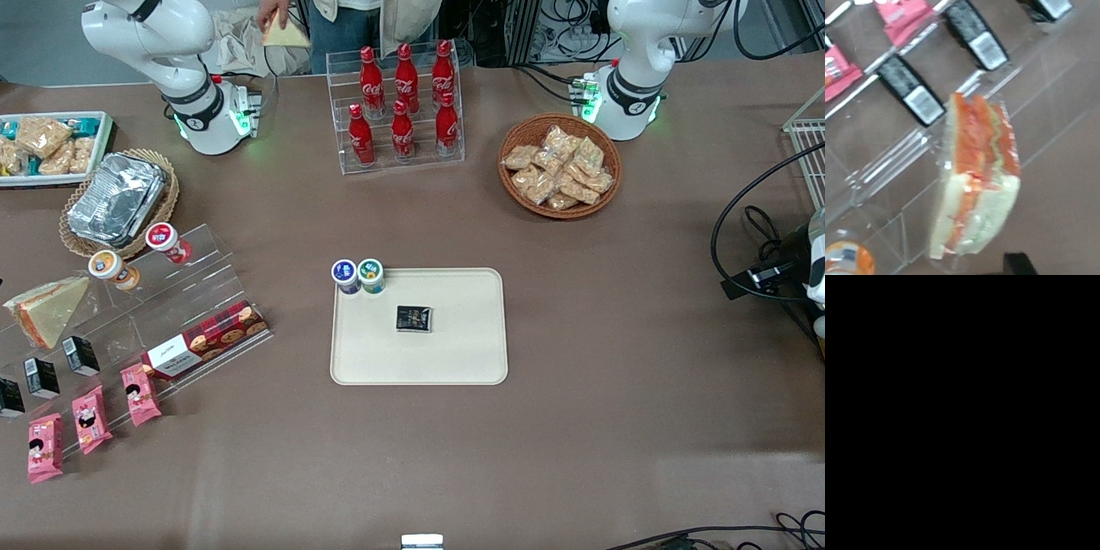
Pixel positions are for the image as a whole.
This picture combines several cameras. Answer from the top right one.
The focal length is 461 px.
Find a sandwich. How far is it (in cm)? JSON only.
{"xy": [979, 177], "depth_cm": 31.8}
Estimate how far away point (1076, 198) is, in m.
0.574
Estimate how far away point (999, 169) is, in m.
0.319
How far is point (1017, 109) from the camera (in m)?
0.563
